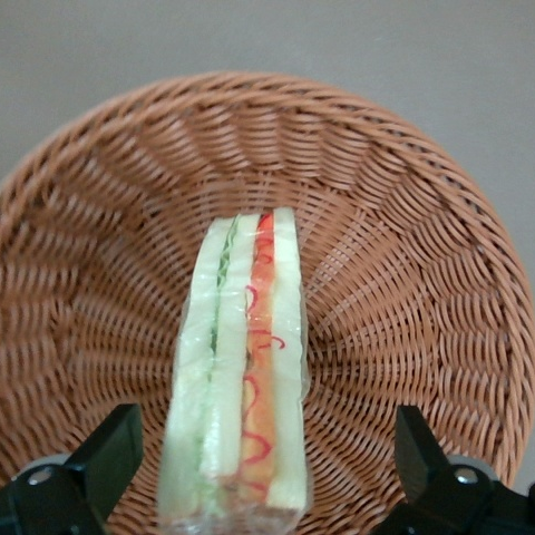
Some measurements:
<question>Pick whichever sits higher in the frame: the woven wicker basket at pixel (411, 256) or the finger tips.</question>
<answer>The woven wicker basket at pixel (411, 256).</answer>
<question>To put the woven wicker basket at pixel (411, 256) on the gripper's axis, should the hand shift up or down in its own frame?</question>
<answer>up</answer>
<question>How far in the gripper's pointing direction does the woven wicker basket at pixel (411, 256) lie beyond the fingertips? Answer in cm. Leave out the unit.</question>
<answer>9.5</answer>
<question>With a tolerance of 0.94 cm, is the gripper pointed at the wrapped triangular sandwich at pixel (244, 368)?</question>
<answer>Nope.</answer>
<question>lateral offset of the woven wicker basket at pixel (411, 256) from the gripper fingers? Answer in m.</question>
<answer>0.075 to the right</answer>
